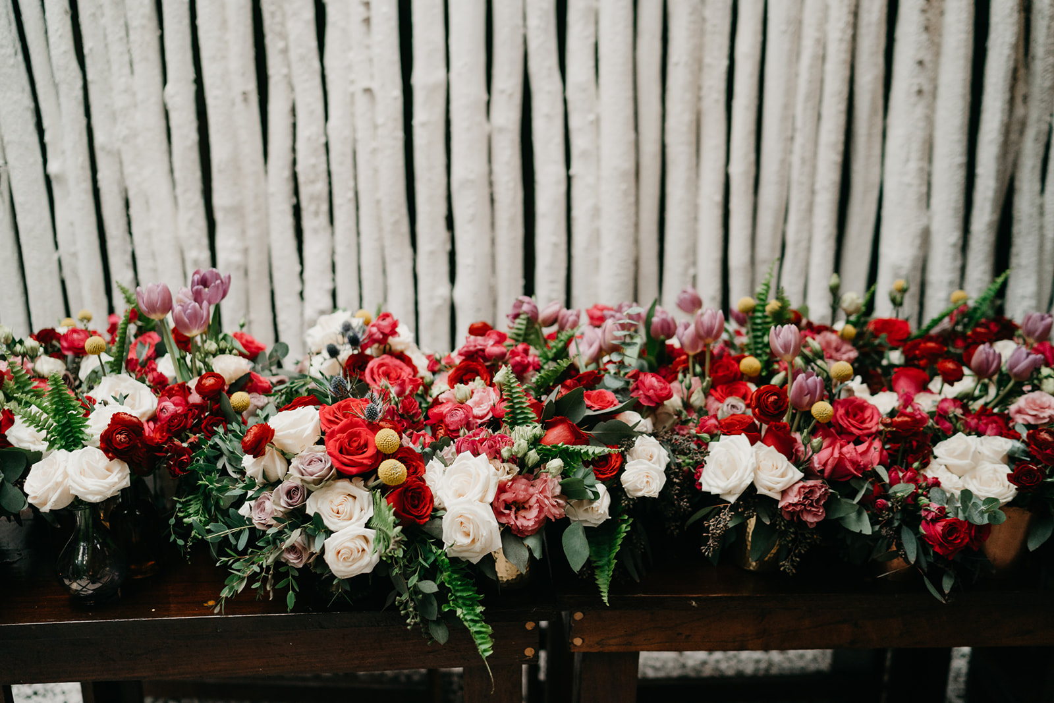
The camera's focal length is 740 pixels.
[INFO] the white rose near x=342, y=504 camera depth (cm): 70.1
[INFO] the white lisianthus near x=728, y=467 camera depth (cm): 77.7
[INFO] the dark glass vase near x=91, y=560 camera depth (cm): 74.6
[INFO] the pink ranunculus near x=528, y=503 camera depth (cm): 72.6
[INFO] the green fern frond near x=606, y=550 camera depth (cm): 75.1
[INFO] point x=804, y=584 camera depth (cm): 81.4
